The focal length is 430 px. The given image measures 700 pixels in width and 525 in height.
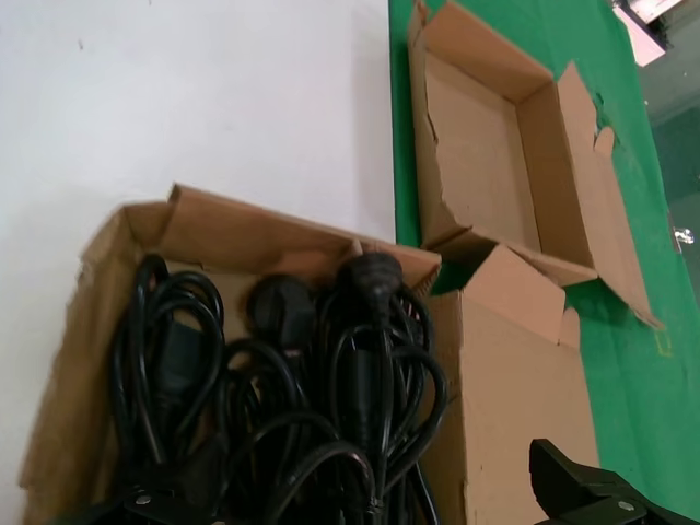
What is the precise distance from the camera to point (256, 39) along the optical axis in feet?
1.066

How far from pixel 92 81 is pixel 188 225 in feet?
0.370

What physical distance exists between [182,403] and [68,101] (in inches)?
6.93

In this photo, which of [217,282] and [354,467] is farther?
[217,282]

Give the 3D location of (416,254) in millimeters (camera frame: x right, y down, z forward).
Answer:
(41, -7, 278)

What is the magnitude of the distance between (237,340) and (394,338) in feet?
0.282

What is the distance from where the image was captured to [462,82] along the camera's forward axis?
464mm

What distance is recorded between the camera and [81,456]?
0.589ft

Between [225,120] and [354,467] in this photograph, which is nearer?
[354,467]

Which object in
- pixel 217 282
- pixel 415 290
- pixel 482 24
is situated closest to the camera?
pixel 217 282

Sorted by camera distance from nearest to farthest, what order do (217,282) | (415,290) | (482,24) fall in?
(217,282) < (415,290) < (482,24)

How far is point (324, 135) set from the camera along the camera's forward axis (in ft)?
1.097

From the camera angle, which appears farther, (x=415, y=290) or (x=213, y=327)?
(x=415, y=290)

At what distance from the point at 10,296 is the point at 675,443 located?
0.637 metres

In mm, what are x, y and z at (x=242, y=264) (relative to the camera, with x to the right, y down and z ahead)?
(-65, -1, 252)

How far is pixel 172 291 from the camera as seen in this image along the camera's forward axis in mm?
218

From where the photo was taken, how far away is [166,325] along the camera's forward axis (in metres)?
0.211

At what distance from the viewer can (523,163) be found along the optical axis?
490 mm

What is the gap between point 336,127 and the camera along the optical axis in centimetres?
34.5

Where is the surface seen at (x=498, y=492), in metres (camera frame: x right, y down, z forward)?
(0.092, 0.144, 0.269)

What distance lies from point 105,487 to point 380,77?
36.9cm

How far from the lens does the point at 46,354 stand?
0.638 feet

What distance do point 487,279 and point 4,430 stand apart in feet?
0.940
